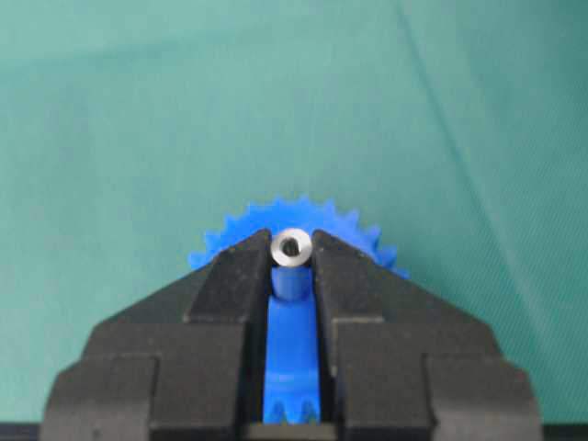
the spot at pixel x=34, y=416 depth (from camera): 22.0 cm.
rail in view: False.
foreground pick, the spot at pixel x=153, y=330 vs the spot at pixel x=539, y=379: The spot at pixel x=153, y=330.
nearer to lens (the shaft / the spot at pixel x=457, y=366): The spot at pixel x=457, y=366.
